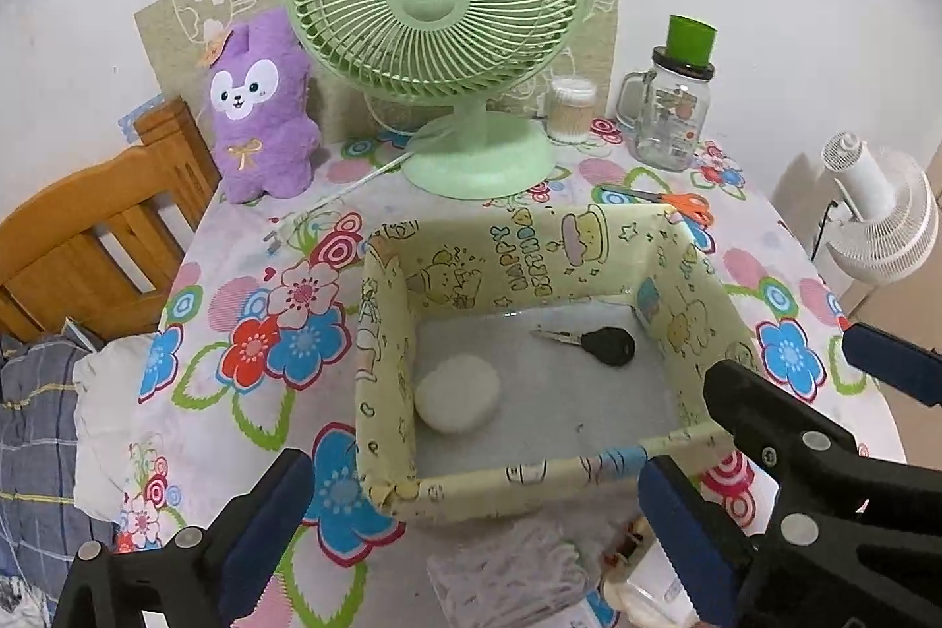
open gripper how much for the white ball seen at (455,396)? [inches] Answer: 2.2 in
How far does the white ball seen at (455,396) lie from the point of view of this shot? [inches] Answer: 9.7 in
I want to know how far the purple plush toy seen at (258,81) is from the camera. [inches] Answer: 12.5 in
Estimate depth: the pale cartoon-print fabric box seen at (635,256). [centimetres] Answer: 26.2 cm
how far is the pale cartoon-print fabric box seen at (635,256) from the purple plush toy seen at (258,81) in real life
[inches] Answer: 15.9 in
